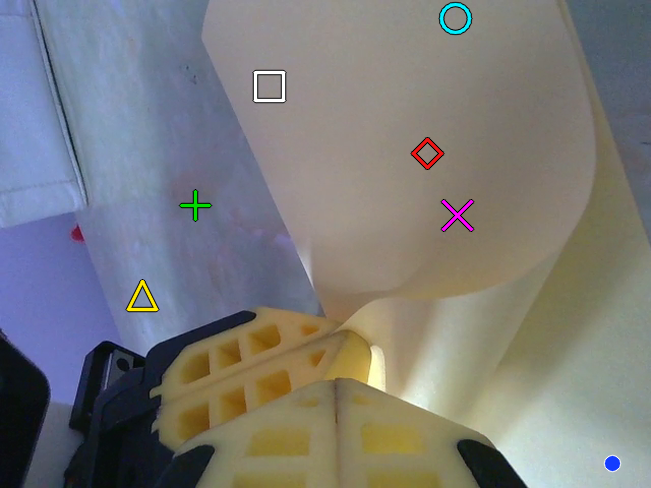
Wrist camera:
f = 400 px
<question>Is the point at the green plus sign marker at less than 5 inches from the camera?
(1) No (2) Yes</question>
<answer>(1)</answer>
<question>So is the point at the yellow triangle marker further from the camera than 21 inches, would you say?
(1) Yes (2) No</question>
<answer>(2)</answer>
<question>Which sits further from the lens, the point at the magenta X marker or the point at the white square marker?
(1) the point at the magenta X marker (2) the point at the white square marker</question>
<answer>(2)</answer>
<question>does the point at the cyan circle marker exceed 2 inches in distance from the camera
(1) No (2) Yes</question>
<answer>(2)</answer>
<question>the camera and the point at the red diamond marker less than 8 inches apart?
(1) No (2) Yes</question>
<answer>(2)</answer>
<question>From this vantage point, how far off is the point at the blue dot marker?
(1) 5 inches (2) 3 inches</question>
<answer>(2)</answer>
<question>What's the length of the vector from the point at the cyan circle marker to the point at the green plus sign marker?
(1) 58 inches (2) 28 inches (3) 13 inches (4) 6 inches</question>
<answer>(4)</answer>
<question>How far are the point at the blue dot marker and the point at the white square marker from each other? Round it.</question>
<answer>5 inches</answer>
